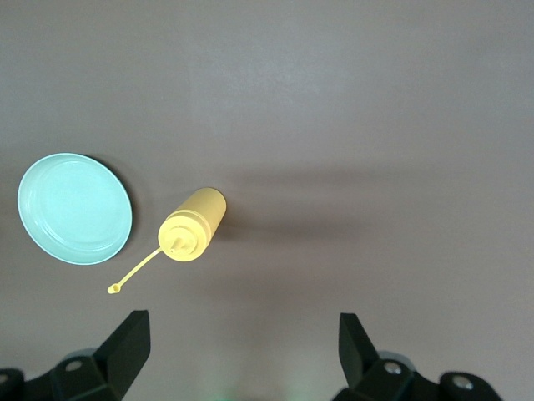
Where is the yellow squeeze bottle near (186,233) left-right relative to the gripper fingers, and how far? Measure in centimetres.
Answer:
left: 9 cm
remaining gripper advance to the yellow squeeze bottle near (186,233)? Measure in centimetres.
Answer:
~23 cm
